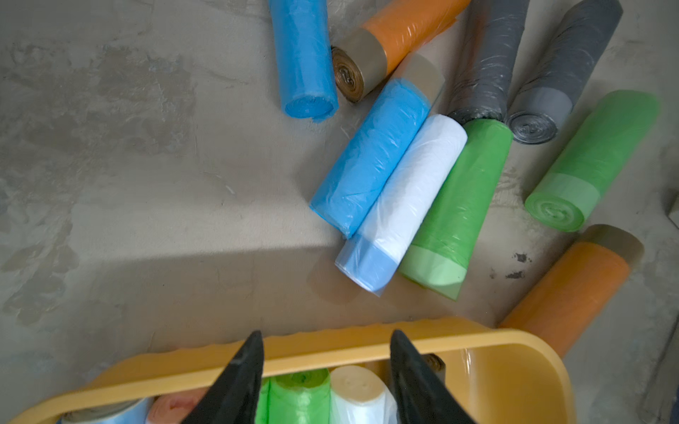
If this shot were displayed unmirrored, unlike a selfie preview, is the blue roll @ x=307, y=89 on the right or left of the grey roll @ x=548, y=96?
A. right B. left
B.
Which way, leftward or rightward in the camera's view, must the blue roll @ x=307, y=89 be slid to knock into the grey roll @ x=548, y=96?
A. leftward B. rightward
B.
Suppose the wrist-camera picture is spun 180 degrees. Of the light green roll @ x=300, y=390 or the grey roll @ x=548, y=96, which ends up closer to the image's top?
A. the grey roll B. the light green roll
B.
